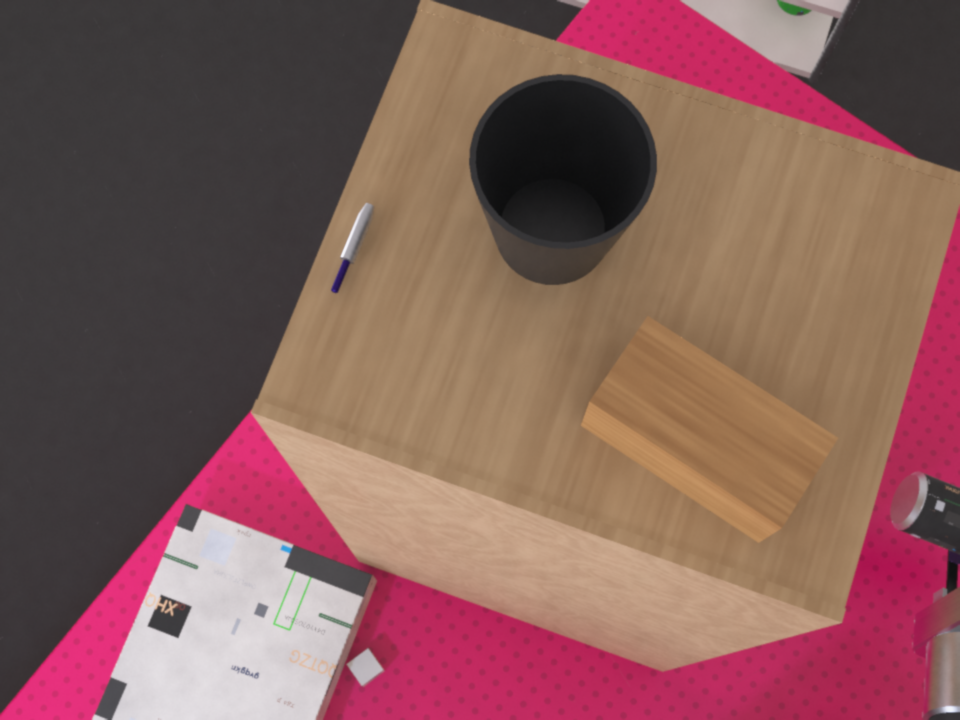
<question>depth from camera for the spot at pixel (895, 212)
[centimeters]</question>
<answer>Approximately 70.4 cm.</answer>
<question>How much distance separates the camera from the spot at pixel (34, 242) in centimeters?</question>
<answer>Approximately 208.8 cm.</answer>
<question>Give me the depth of the spot at pixel (115, 691). [centimeters]</question>
<answer>Approximately 120.9 cm.</answer>
<question>how far away is the block at (707, 431) from the camera in this shot
[centimeters]</question>
<answer>Approximately 62.0 cm.</answer>
<question>Which of the cup at (561, 174) and the spot at pixel (302, 247) is the camera farther from?</question>
<answer>The spot at pixel (302, 247).</answer>
<question>How far off is the plug at (354, 243) from whoever took this picture in centimeters?</question>
<answer>Approximately 69.0 cm.</answer>
